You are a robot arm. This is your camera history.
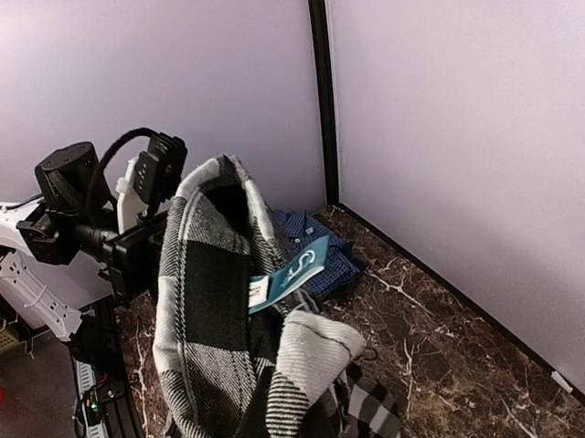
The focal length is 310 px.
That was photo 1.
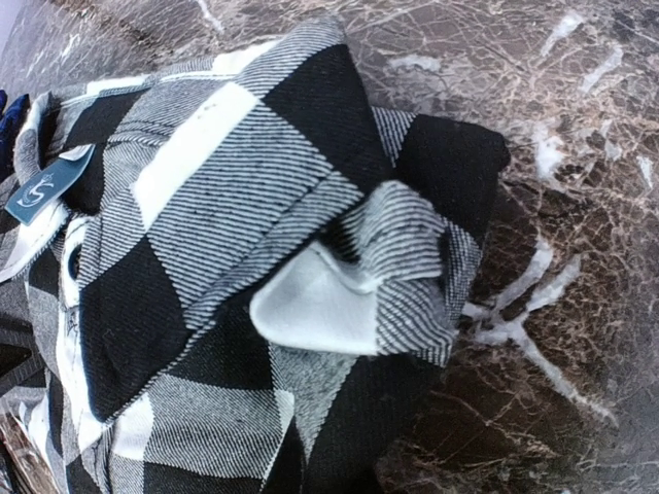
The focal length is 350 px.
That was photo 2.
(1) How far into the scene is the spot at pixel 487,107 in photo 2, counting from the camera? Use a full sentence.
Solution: The depth at the spot at pixel 487,107 in photo 2 is 86 mm.
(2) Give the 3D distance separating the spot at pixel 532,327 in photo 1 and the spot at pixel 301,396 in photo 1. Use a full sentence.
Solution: The spot at pixel 532,327 in photo 1 and the spot at pixel 301,396 in photo 1 are 665 mm apart.
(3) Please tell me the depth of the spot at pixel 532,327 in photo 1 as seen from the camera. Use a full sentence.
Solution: The spot at pixel 532,327 in photo 1 has a depth from the camera of 472 mm.
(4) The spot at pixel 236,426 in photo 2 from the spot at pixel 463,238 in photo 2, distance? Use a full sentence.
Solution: Going straight from the spot at pixel 236,426 in photo 2 to the spot at pixel 463,238 in photo 2 covers 66 mm.
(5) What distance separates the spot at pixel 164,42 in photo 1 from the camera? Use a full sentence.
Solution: The estimated depth of the spot at pixel 164,42 in photo 1 from the camera is 543 mm.
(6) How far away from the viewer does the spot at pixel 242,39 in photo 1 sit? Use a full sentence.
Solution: The distance from the camera to the spot at pixel 242,39 in photo 1 is 623 mm.
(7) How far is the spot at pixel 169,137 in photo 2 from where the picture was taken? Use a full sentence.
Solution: Relative to the camera, the spot at pixel 169,137 in photo 2 sits at a depth of 85 mm.
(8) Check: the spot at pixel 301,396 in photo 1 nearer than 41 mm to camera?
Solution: No.
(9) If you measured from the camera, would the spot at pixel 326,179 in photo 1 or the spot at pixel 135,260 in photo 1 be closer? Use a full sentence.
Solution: When the spot at pixel 326,179 in photo 1 and the spot at pixel 135,260 in photo 1 are compared by distance to the camera, the closer is the spot at pixel 135,260 in photo 1.
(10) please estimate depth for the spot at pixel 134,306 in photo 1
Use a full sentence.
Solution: The range from the camera to the spot at pixel 134,306 in photo 1 is 712 mm.
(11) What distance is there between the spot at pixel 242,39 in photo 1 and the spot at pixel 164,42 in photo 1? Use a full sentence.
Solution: The distance separating the spot at pixel 242,39 in photo 1 and the spot at pixel 164,42 in photo 1 is roughly 178 mm.
